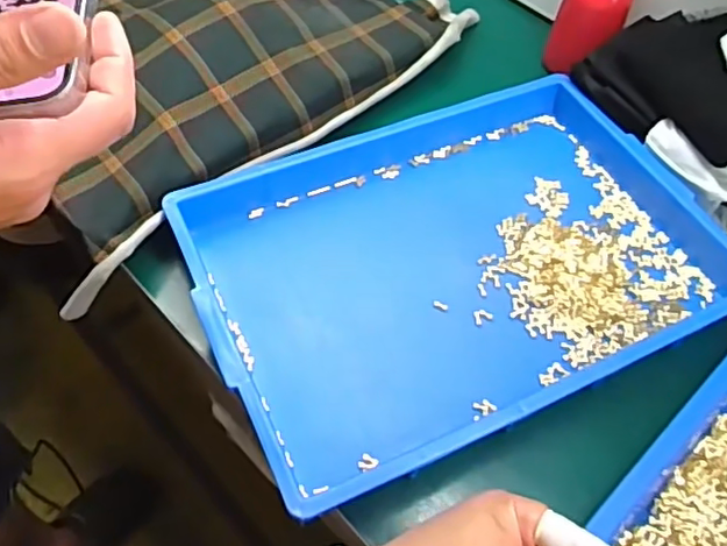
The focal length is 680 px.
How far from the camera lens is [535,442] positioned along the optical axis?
0.518 m

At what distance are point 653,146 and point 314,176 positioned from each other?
319mm

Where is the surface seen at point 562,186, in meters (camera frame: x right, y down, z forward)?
(0.192, -0.084, 0.654)

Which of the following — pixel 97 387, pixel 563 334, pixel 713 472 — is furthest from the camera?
pixel 97 387

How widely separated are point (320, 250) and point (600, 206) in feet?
0.886

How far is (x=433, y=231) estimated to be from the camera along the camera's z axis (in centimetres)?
61.2

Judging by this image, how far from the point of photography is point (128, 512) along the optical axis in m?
1.300

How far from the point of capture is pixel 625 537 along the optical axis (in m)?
0.465

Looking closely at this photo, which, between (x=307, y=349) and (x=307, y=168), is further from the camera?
(x=307, y=168)

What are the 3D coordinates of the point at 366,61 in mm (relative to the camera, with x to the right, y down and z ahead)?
(4, -216, 683)

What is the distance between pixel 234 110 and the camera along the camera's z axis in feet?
2.025

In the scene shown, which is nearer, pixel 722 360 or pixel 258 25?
pixel 722 360

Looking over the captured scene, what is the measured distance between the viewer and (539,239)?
607mm

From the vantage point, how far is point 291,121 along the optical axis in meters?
0.643

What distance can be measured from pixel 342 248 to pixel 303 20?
0.247 metres

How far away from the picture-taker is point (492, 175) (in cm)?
65.8

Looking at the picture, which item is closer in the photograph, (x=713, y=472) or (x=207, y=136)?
(x=713, y=472)

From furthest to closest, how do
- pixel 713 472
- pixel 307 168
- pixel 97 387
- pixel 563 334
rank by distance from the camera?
pixel 97 387 → pixel 307 168 → pixel 563 334 → pixel 713 472

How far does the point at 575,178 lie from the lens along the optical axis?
0.663 m

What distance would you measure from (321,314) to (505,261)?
166mm

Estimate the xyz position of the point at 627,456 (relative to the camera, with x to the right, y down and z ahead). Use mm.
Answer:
(186, 129, 491)

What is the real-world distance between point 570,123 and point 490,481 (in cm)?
38.3

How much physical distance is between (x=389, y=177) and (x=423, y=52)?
6.35 inches
